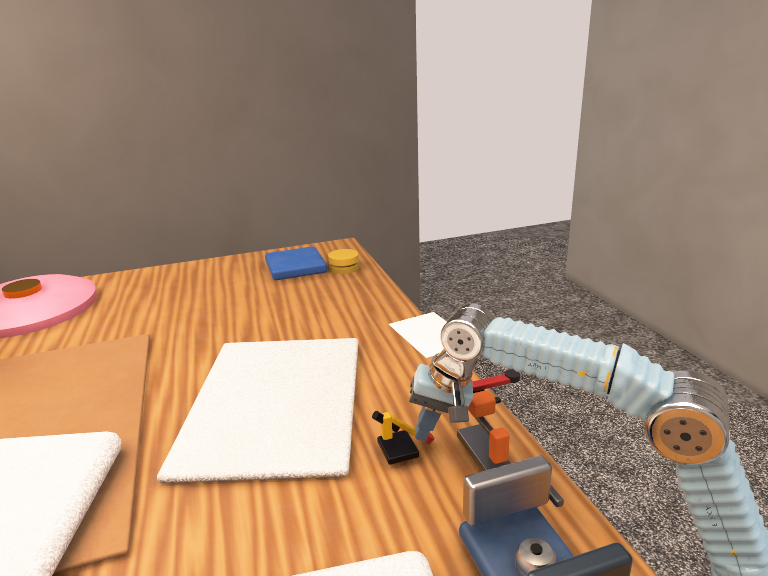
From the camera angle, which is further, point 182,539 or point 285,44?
point 285,44

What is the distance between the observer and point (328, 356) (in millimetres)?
1348

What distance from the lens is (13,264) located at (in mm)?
2406

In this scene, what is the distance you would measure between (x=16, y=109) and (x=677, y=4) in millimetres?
2779

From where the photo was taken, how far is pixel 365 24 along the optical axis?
2.487 meters

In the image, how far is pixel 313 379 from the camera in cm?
126.1

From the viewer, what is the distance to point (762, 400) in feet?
7.846

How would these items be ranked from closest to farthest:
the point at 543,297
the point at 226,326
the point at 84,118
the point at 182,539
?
the point at 182,539 → the point at 226,326 → the point at 84,118 → the point at 543,297

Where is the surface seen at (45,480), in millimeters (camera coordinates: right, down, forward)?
(-557, 317, 937)

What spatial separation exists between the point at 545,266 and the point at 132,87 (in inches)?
105.32

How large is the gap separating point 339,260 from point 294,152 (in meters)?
0.962

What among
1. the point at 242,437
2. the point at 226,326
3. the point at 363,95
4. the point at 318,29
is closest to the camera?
the point at 242,437

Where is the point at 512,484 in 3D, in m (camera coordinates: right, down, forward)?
(0.178, 0.273, 0.791)

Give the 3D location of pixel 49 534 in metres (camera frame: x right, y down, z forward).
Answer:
(-0.490, 0.361, 0.836)

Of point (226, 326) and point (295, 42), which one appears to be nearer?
point (226, 326)

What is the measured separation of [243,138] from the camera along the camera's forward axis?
2.506m

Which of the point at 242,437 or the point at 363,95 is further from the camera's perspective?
the point at 363,95

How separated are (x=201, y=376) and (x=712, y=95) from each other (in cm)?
234.3

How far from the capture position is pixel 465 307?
0.890 m

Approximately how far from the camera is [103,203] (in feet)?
7.963

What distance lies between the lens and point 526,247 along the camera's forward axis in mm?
4165

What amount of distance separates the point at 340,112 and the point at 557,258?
2031 mm

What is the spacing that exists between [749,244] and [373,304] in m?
1.715
